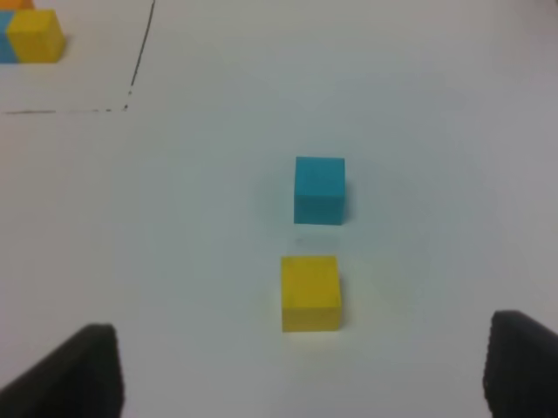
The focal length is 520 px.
gripper aperture needed for the loose yellow block at (311, 292)? Round it. Write numbers in words.
four centimetres
From the camera, how far is the loose yellow block at (311, 292)? Round it. Write numbers in words.
thirty-six centimetres
How far do you reckon the loose blue block at (320, 188) is from the loose yellow block at (311, 292)? Round it. Write numbers in words.
nine centimetres
